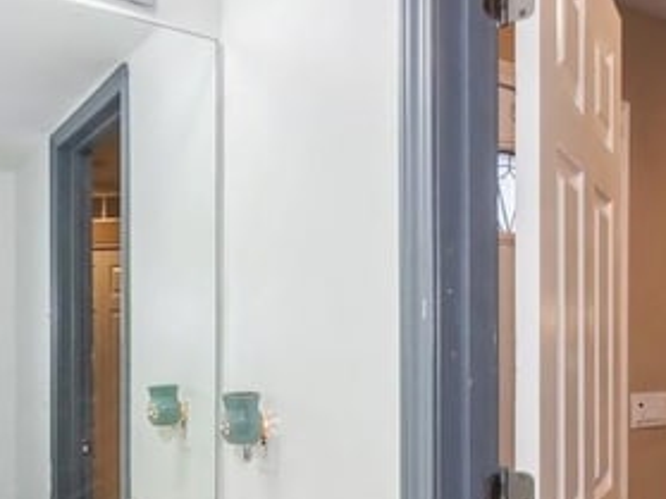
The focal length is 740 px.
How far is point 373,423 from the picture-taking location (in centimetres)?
111

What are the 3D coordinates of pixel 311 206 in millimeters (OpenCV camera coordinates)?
(-40, -71, 1319)

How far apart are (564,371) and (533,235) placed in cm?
23

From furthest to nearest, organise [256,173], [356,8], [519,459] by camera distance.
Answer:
[256,173]
[356,8]
[519,459]

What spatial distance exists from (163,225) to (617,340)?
128cm

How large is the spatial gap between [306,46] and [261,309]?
49 centimetres

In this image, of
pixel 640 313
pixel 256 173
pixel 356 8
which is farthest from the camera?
pixel 640 313

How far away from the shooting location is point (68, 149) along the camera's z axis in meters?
1.65

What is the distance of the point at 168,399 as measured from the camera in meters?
1.63

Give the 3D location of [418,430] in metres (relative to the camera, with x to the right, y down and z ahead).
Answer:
(0.12, 0.26, 1.01)

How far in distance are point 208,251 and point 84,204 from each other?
30 cm

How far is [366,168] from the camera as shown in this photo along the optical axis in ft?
3.87

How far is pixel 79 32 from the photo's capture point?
1.58 m

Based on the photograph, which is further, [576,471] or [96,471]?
[96,471]

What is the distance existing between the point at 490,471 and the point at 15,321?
3.31 ft

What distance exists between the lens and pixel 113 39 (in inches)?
63.4

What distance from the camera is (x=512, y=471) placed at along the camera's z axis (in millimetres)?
1023

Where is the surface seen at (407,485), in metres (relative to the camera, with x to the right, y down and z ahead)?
(0.10, 0.34, 1.02)

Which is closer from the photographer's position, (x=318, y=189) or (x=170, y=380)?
(x=318, y=189)

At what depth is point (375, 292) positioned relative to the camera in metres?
1.14

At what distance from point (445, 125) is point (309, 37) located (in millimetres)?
413

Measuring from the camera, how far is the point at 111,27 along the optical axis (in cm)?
160
